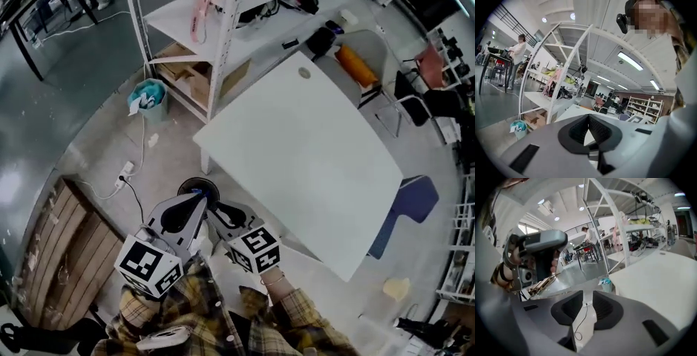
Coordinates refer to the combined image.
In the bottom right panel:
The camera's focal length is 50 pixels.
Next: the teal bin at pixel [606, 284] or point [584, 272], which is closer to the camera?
The teal bin at pixel [606, 284]
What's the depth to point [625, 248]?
Approximately 40.1 cm
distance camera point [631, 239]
Approximately 251.7 cm
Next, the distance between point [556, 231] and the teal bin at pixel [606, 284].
Approximately 96.4 cm
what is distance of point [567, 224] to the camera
Approximately 514.5 cm
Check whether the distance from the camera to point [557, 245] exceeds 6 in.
No
